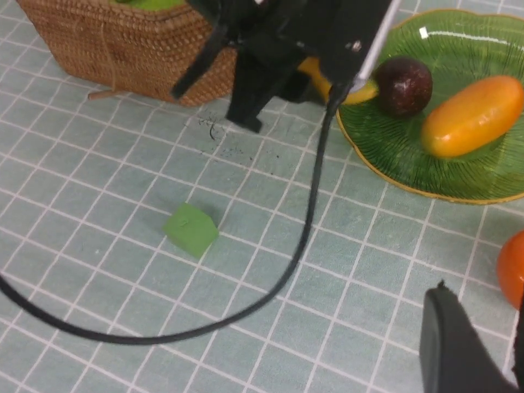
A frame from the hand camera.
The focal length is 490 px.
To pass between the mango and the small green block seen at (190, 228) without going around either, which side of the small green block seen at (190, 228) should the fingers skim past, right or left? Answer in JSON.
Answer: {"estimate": "right"}
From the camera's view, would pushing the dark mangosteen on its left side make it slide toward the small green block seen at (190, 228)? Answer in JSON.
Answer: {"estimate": "no"}
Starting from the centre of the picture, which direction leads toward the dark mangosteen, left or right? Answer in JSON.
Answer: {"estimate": "right"}
